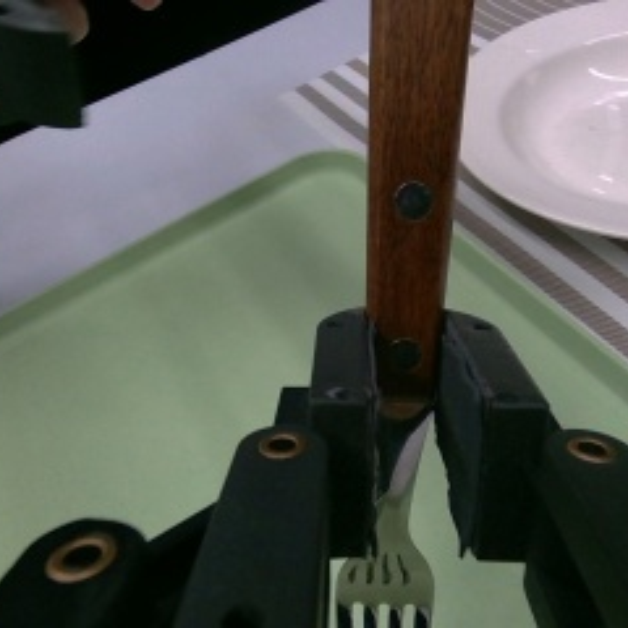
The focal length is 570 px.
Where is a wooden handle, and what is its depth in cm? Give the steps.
Pixel: (419, 27)
Edges: (369, 197), (450, 201)
Size in the image = √((450 - 369)² + (201 - 197)²) = 81 px
True size ≈ 1.1 cm
Distance = focal length · true size / size in the image = 570 · 1.1 / 81 = 7.7 cm
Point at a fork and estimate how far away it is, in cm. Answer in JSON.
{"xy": [378, 582], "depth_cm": 8.3}
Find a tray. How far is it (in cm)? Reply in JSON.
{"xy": [85, 412], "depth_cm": 26.7}
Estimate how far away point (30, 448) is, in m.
0.259
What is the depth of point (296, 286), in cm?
29.1
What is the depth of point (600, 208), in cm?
25.0
